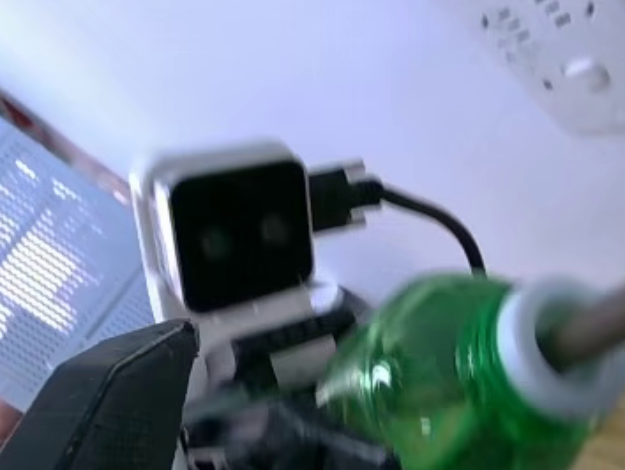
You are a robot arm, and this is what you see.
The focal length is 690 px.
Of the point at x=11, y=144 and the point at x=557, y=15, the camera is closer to the point at x=557, y=15.
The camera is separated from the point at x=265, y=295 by 20.3 centimetres.
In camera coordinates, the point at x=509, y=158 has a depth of 41.3 centimetres.
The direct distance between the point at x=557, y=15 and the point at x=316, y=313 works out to 14.1 centimetres.
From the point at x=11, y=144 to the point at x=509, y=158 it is 95.2 centimetres.
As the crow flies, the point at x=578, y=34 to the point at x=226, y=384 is 17.8 centimetres.
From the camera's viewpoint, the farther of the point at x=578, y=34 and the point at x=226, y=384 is the point at x=578, y=34.
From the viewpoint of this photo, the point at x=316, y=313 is 22.1 centimetres away.
